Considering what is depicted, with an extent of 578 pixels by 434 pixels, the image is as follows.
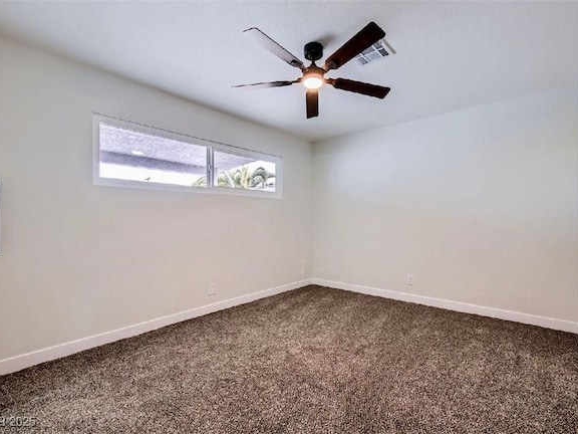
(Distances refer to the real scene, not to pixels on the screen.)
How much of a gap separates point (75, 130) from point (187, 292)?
6.04ft

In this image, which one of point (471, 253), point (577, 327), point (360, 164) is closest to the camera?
point (577, 327)

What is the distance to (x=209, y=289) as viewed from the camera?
377 cm

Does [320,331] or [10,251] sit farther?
[320,331]

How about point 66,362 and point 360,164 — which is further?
point 360,164

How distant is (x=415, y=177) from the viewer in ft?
13.5

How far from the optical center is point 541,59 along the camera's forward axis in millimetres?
2626

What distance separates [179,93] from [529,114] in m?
3.59

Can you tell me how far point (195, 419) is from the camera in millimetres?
1917

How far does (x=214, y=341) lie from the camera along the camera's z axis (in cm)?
297

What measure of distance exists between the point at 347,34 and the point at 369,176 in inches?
95.6

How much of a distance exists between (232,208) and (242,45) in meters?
1.95

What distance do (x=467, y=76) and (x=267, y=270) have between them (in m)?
3.17

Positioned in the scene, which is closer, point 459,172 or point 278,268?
point 459,172

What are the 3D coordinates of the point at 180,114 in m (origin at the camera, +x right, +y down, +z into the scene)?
(-1.15, -1.09, 3.51)

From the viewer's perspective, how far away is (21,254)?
2.53m

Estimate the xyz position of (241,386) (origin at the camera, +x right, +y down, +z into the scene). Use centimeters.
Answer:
(-32, 114, 223)

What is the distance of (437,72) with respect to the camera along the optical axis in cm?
288

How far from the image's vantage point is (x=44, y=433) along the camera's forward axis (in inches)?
72.5

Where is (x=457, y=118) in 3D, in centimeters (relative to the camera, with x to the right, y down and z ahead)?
(196, -115, 376)

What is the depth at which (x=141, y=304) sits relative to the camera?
3191 mm

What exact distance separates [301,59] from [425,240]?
2600mm

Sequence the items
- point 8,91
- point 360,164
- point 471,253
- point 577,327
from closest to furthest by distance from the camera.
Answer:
1. point 8,91
2. point 577,327
3. point 471,253
4. point 360,164
